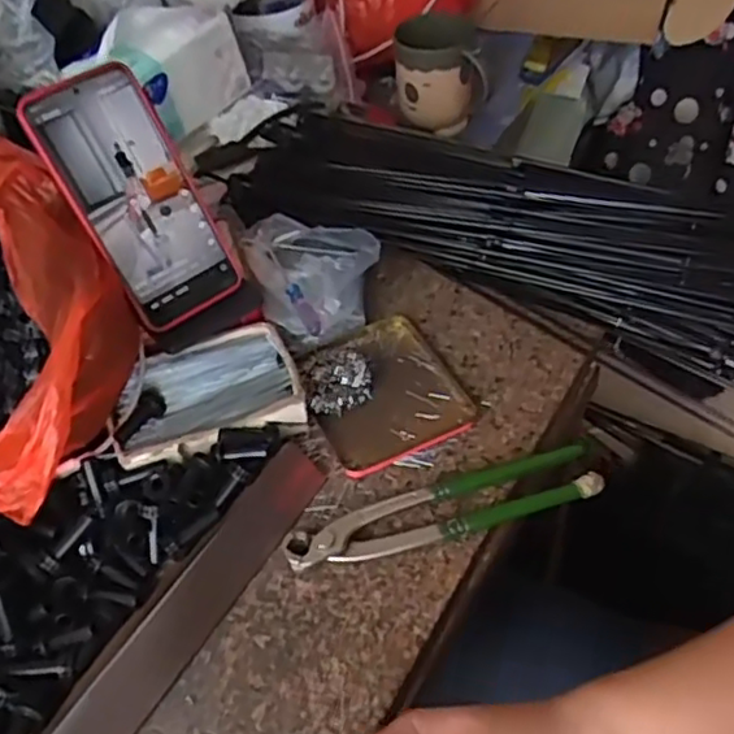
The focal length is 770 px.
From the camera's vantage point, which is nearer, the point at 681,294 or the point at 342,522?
the point at 342,522

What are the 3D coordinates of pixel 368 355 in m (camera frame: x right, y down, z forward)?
(0.001, -0.008, 0.568)

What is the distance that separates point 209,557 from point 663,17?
2.818 feet

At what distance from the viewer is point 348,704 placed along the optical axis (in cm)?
40.9

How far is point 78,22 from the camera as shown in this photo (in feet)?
2.440

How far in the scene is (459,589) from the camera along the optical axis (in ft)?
1.495

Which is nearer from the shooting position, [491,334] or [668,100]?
[491,334]

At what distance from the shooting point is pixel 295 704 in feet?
1.353

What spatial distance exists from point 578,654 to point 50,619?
37.6cm

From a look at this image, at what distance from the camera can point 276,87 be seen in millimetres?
801

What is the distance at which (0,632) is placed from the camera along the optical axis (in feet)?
1.384

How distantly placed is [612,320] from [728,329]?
79 millimetres

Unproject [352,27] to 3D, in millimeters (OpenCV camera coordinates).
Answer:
(-16, -395, 915)

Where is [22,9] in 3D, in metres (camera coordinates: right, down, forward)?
(-0.293, -0.304, 0.674)

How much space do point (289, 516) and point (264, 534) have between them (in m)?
0.020

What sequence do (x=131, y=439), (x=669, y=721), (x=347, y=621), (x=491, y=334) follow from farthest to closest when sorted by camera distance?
(x=491, y=334) > (x=131, y=439) > (x=347, y=621) > (x=669, y=721)

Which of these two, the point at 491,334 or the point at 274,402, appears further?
the point at 491,334

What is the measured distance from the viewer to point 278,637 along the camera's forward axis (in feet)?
1.442

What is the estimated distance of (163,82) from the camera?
0.706m

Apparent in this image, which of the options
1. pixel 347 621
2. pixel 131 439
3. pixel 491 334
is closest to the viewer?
pixel 347 621

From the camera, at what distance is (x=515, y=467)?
493mm

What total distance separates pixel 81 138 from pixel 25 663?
320mm

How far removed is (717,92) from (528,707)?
119.8 cm
